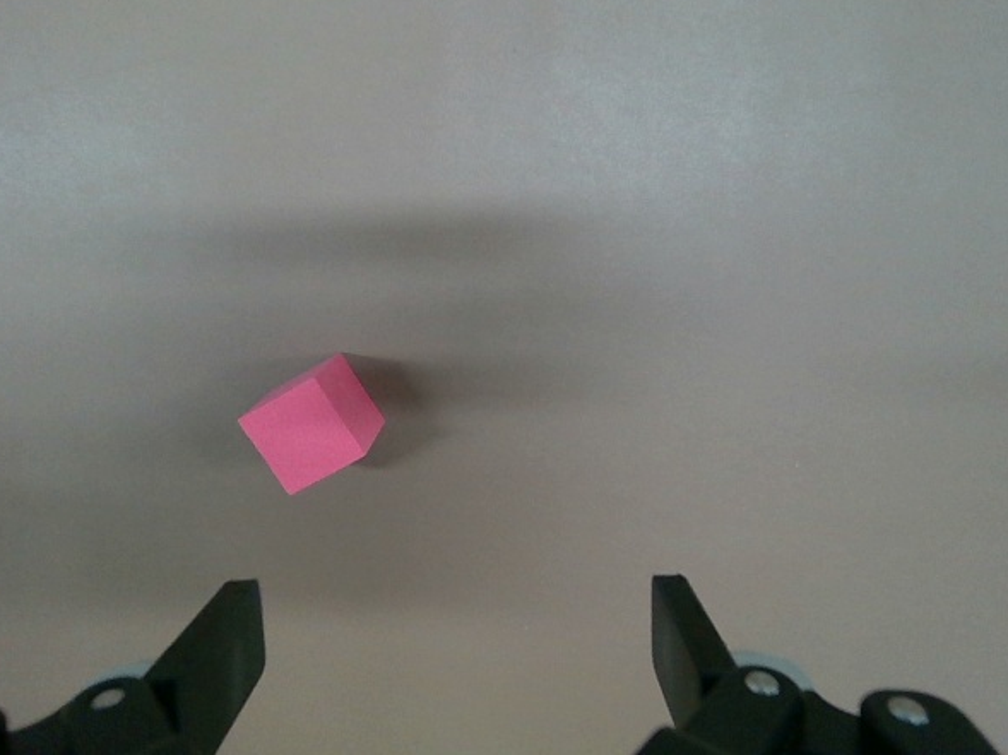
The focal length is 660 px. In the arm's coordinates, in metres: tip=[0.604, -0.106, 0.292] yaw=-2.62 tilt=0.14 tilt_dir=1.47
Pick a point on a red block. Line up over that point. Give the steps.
Red block: at (310, 422)
Where the gripper would land: (517, 334)
Error right in the image ≈ -0.127 m
Error up in the image ≈ -0.044 m
Image right, in the arm's axes = (cos(yaw), sin(yaw)) = (cos(-2.62), sin(-2.62)) = (-0.867, -0.498)
Image up, in the arm's axes = (-sin(yaw), cos(yaw)) = (0.498, -0.867)
Move = error right · image right + error up · image up = -0.127 · (-0.867, -0.498) + (-0.044) · (0.498, -0.867) = (0.088, 0.101) m
New position = tip + move = (0.604, -0.106) + (0.088, 0.101) = (0.692, -0.005) m
Length of the move = √(0.088² + 0.101²) = 0.134 m
Lined up to begin with (within 0.02 m)? 0.134 ≥ 0.02, so no
